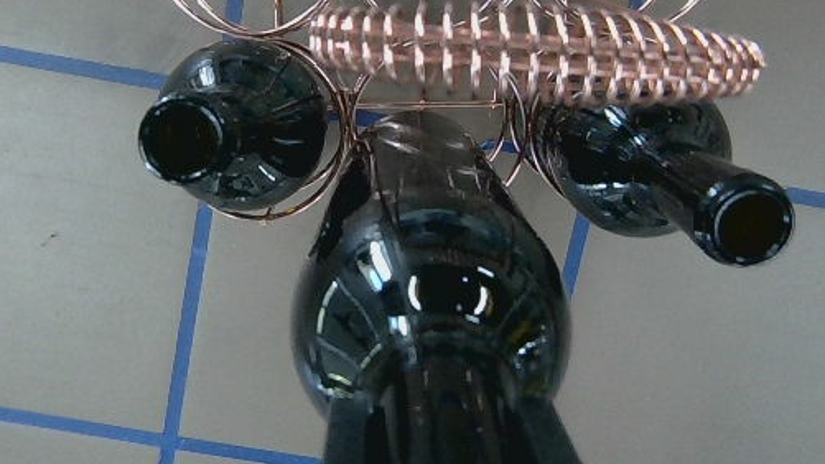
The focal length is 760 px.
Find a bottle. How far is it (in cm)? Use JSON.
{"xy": [233, 130], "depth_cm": 22.3}
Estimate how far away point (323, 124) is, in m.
0.316
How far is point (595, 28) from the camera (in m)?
0.151
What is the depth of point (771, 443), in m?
0.518
